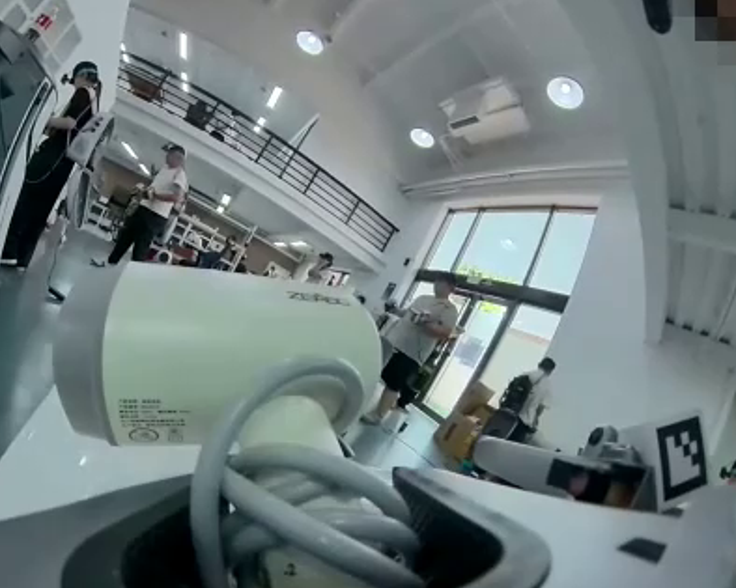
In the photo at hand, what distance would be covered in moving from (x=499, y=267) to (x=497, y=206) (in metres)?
1.463

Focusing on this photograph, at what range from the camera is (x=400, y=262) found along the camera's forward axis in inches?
262.66

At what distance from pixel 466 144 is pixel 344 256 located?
375.2 cm

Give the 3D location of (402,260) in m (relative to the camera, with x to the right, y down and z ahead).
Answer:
(0.806, -0.784, 6.654)

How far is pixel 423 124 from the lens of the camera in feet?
19.833

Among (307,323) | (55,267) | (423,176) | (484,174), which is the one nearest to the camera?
(307,323)

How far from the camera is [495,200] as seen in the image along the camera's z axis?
18.237ft

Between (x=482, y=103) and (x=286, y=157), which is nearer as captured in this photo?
(x=482, y=103)

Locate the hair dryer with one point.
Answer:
(221, 353)

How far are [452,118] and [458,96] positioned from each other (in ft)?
1.456

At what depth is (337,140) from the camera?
6.264 meters

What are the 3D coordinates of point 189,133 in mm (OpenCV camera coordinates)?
(-3211, -3208, 4390)

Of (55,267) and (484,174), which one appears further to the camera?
(484,174)

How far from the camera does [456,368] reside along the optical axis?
481.3cm

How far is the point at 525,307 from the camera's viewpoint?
447.2 cm

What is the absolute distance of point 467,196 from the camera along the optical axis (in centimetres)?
598.7

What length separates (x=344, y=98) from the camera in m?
5.973

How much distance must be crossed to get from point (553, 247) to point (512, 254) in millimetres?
742
